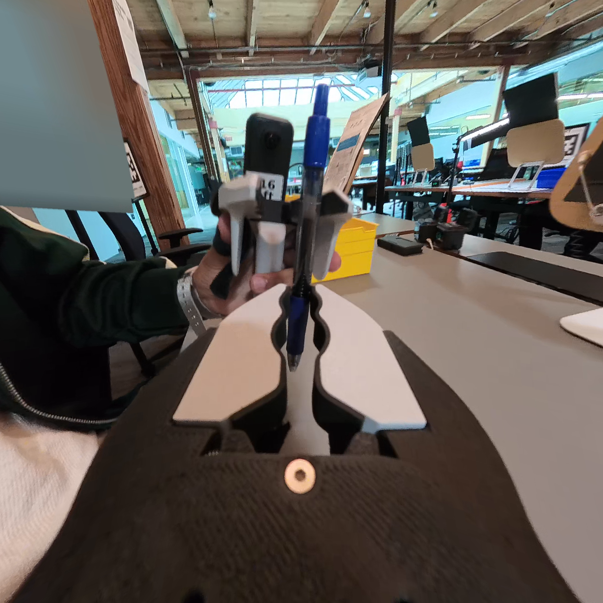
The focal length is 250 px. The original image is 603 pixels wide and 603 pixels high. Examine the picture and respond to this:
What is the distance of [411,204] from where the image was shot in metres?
3.213

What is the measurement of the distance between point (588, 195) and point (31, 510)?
0.573m

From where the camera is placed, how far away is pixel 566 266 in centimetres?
48.6

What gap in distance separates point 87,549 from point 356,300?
419 mm

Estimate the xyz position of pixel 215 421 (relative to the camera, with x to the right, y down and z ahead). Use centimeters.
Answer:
(-2.2, 3.0, 6.4)

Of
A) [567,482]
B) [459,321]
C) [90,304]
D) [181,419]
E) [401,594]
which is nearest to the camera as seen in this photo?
[401,594]

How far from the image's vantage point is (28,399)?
0.237 metres

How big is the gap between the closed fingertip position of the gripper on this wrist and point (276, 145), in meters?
0.174

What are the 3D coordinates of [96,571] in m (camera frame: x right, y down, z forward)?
(-0.031, 0.041, 0.039)

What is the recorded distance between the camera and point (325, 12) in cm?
406.5

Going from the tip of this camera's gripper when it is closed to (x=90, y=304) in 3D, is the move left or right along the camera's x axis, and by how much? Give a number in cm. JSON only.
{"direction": "left", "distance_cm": 25.5}

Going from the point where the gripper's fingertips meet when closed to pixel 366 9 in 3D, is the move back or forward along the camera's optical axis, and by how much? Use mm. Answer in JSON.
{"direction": "forward", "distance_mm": 4006}

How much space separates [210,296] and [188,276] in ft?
0.147

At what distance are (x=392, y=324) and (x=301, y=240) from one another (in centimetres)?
27.8

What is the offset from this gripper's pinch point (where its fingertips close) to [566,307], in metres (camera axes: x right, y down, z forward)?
(0.376, 0.016, 0.213)

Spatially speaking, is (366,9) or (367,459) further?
(366,9)

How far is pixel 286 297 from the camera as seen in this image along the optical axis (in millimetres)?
122

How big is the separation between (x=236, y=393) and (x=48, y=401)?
1.019 feet

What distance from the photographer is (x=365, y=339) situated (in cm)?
9.2

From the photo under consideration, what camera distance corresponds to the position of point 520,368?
265 millimetres

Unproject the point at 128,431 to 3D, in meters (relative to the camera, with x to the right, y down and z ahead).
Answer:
(-0.042, 0.032, 0.061)

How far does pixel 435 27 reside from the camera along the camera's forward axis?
4.908 metres

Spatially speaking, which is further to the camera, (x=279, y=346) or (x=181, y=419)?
(x=279, y=346)

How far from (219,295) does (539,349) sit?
35.5 cm

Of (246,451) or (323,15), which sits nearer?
(246,451)

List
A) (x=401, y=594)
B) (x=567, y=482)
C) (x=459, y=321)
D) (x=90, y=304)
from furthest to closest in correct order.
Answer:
(x=459, y=321) > (x=90, y=304) > (x=567, y=482) > (x=401, y=594)

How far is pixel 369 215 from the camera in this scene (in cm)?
122.3
